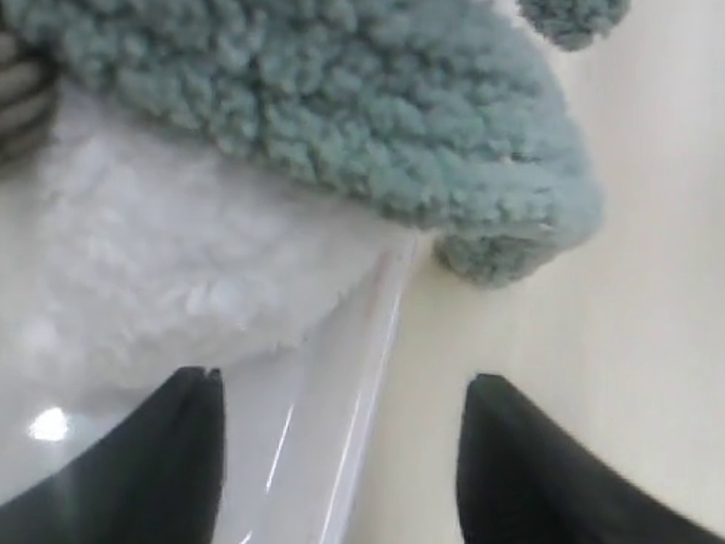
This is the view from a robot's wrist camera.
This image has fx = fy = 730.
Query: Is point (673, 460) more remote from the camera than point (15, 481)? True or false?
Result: true
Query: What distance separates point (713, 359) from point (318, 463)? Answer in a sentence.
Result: The distance is about 133 millimetres.
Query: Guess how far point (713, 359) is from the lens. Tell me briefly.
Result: Roughly 234 millimetres from the viewpoint.
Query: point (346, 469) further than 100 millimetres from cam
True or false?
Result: true
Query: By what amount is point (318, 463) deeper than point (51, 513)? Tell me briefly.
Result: About 114 millimetres further away.
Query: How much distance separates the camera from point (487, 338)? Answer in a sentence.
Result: I'd estimate 211 millimetres.
